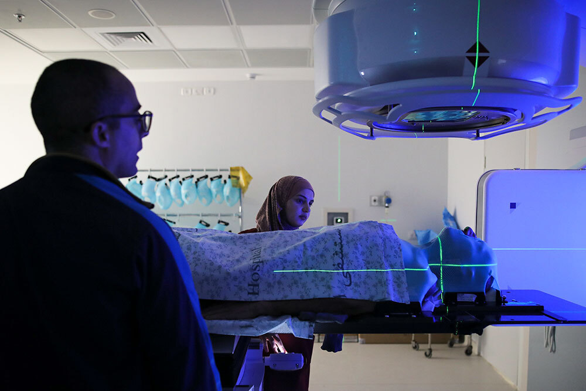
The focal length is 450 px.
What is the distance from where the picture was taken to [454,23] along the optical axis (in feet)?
3.06

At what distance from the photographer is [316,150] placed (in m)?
4.40

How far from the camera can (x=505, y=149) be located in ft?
10.8

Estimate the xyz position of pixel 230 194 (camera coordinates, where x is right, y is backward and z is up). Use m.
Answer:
(-0.58, -4.09, 0.01)

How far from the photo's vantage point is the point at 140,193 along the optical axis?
4.14m

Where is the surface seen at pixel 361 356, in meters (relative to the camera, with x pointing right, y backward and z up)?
(0.59, -3.85, -1.38)

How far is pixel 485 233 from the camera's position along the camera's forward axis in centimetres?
213

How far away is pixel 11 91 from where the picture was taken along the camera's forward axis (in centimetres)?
450

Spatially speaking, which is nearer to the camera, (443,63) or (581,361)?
(443,63)

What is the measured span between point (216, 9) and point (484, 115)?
7.49 feet

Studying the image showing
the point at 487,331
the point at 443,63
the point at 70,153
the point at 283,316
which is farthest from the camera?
the point at 487,331

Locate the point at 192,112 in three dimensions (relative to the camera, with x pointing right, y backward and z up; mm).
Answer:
(-992, -4410, 815)

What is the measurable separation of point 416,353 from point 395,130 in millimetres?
3092

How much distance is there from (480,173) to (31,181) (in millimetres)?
3489

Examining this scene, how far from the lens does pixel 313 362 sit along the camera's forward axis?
147 inches

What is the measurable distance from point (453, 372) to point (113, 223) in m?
3.36

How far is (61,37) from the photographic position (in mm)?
3430

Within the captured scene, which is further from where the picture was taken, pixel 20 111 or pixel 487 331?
pixel 20 111

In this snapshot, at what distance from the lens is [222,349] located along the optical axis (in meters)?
1.29

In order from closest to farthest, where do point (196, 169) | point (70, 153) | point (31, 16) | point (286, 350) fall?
point (70, 153), point (286, 350), point (31, 16), point (196, 169)

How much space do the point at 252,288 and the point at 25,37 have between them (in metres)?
3.12

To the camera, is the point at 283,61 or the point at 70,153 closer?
the point at 70,153

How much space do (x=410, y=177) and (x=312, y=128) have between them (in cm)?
108
